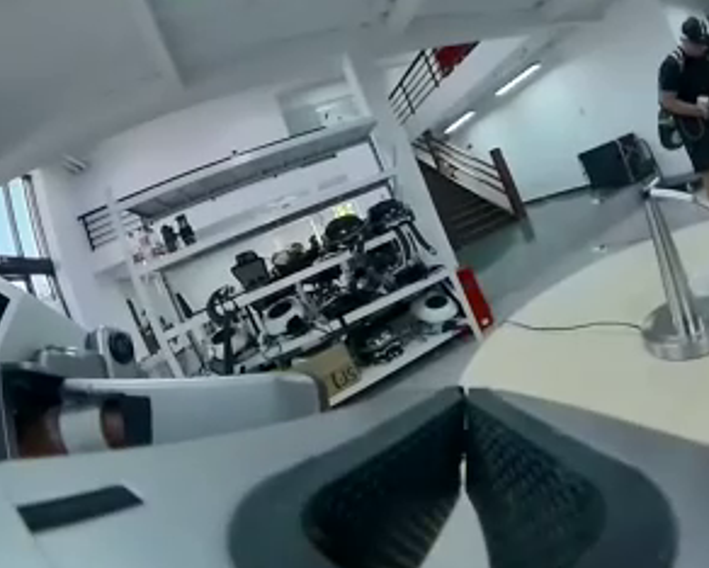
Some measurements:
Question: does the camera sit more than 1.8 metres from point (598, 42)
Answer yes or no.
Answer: yes

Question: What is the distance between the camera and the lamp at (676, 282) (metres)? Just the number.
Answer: 0.40

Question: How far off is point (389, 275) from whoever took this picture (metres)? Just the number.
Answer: 2.78

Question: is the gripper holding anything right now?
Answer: No, nothing visible between the fingers

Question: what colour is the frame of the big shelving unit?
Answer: White

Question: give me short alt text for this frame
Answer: Gripper view of a workshop with cluttered shelves, a round table and a staircase

